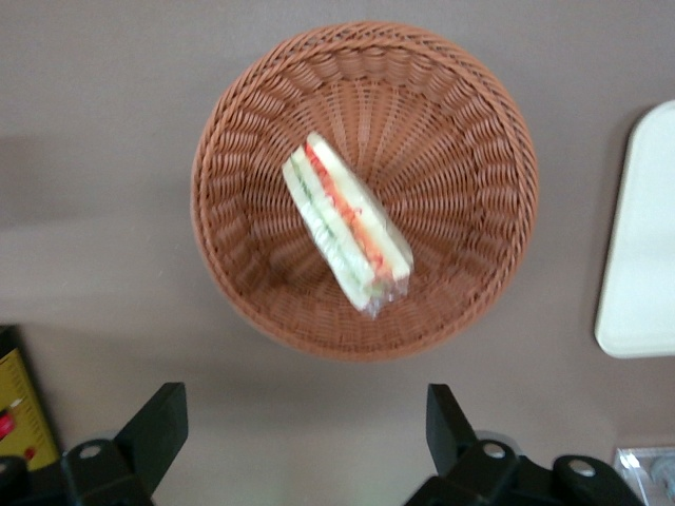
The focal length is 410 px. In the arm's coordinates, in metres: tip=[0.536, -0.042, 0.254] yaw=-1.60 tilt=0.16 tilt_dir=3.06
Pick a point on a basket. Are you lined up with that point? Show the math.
Basket: at (425, 125)
Where the gripper would land: (324, 260)
Gap right in the picture ~ 0.088 m
Gap up in the picture ~ 0.096 m
Picture right, in the arm's axes = (cos(yaw), sin(yaw)) = (cos(-1.60), sin(-1.60)) = (-0.029, -1.000)
Picture up, in the arm's axes = (-sin(yaw), cos(yaw)) = (1.000, -0.029)
Move = gap right * picture right + gap up * picture up = 0.088 * (-0.029, -1.000) + 0.096 * (1.000, -0.029) = (0.093, -0.091) m
Target = tip + move = (0.536, -0.042) + (0.093, -0.091) = (0.629, -0.133) m
Length of the move = sqrt(0.093**2 + (-0.091)**2) = 0.130 m
Lined up (within 0.02 m)? 0.130 >= 0.02, so no
